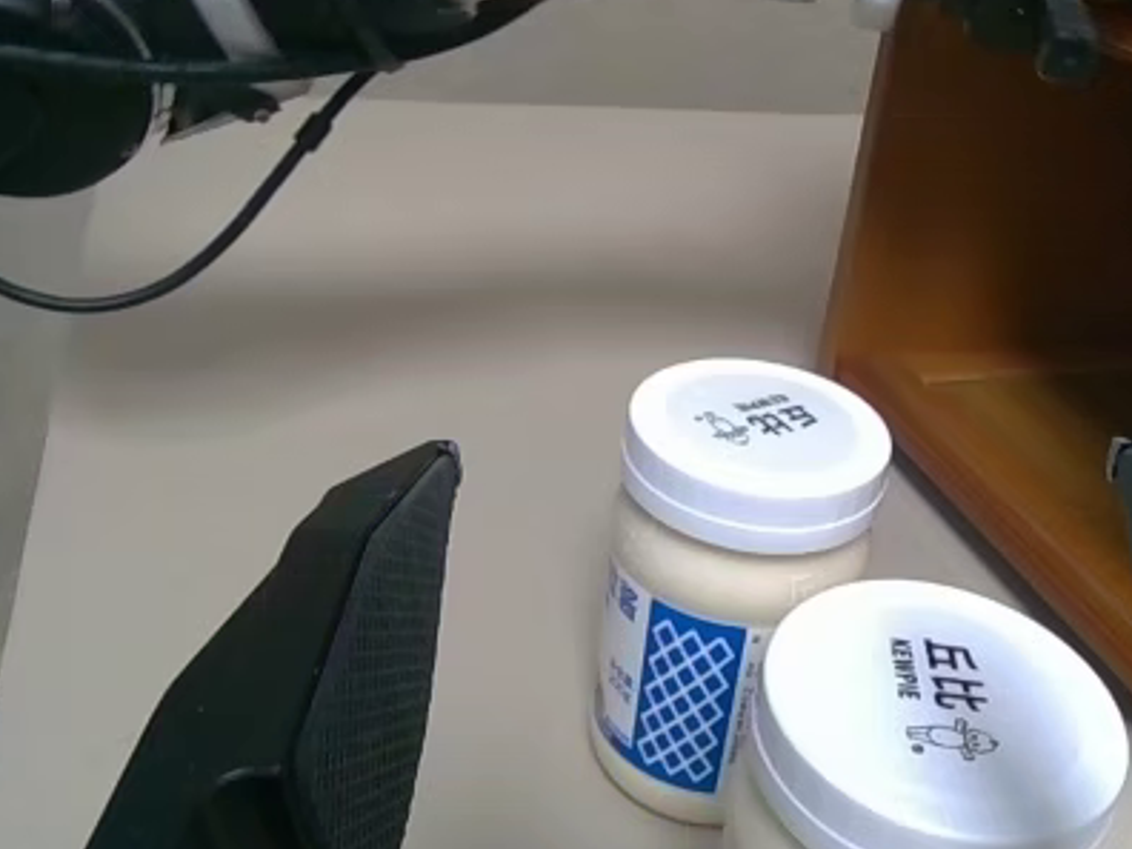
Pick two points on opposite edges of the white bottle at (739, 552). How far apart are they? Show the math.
Actual span ≈ 9.3 cm
Edges: (694, 822), (771, 365)
Span in the image = sqrt((771 - 694)^2 + (822 - 365)^2) = 463 px
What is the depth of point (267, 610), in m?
0.078
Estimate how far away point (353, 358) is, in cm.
37.2
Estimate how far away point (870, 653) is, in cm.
16.0
